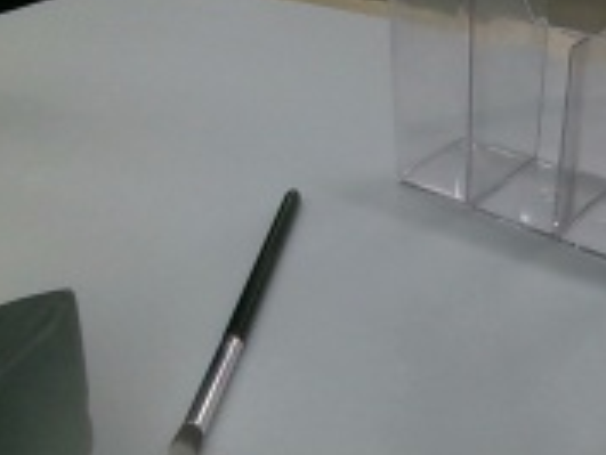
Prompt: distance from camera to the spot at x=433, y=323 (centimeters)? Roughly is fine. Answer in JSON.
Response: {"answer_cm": 25}

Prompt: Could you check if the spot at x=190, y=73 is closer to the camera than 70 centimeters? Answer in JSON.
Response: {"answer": true}

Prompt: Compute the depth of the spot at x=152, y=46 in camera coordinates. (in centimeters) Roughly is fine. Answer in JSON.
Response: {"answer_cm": 54}

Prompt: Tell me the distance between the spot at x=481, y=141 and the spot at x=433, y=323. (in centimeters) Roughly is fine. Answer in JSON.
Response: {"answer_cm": 8}

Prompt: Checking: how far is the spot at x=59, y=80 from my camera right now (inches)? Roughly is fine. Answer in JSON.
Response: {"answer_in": 20}

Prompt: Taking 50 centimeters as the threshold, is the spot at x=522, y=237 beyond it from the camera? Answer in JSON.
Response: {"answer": false}

